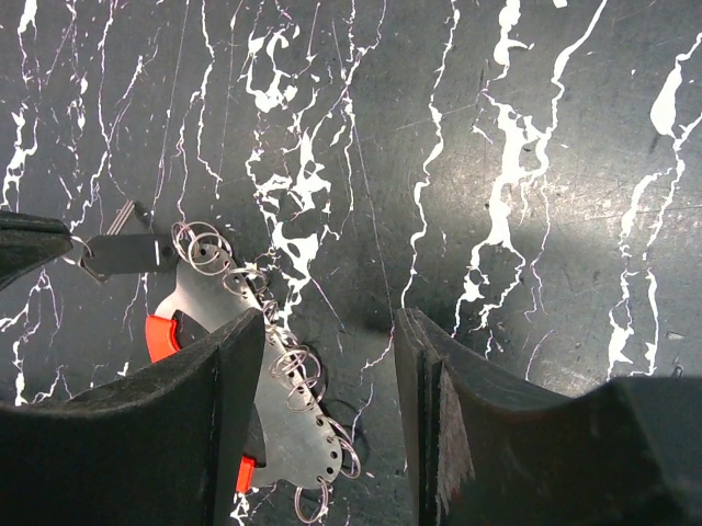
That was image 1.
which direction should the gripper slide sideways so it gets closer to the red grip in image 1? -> Left.
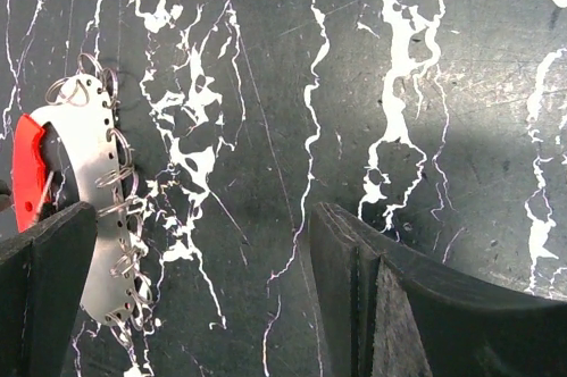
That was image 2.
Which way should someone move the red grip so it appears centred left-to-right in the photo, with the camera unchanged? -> Right.
